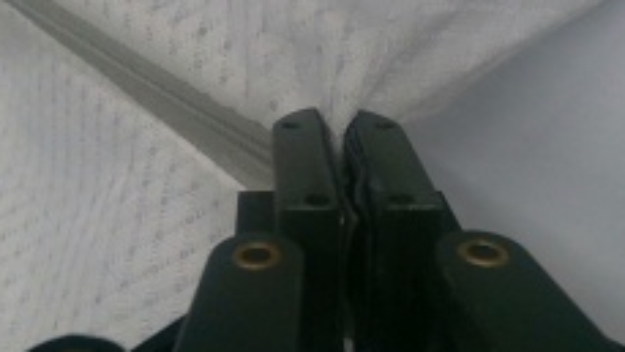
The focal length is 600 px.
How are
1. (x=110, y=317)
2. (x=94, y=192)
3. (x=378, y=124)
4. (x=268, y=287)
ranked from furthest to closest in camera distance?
1. (x=94, y=192)
2. (x=110, y=317)
3. (x=378, y=124)
4. (x=268, y=287)

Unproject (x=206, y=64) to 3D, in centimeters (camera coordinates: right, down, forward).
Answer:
(-2.6, -2.7, 14.0)

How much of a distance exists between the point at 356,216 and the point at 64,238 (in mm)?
95

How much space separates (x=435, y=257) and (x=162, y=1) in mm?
115

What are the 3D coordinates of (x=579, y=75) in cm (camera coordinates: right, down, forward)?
(6.8, -2.6, 15.3)

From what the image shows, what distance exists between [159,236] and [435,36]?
0.269 feet

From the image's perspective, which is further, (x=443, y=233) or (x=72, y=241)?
(x=72, y=241)

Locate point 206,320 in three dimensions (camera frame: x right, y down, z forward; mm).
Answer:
(-11, 14, 61)

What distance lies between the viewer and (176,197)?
0.14m

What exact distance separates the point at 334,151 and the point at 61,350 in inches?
2.15

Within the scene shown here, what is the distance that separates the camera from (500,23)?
15.1cm

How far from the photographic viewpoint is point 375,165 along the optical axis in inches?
3.41

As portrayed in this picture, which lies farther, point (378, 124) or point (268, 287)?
point (378, 124)

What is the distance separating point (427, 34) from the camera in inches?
5.72

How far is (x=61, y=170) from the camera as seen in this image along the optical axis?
16.1 centimetres

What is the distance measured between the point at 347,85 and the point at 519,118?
0.05m

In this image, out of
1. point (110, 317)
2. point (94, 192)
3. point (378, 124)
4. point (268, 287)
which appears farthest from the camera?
point (94, 192)

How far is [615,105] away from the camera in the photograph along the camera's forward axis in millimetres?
149

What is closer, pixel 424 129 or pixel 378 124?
pixel 378 124

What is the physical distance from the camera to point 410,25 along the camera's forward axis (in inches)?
5.60

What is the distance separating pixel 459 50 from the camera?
5.75 inches

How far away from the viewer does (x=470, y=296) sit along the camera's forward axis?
6.5 cm

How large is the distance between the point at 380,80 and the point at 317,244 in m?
0.07
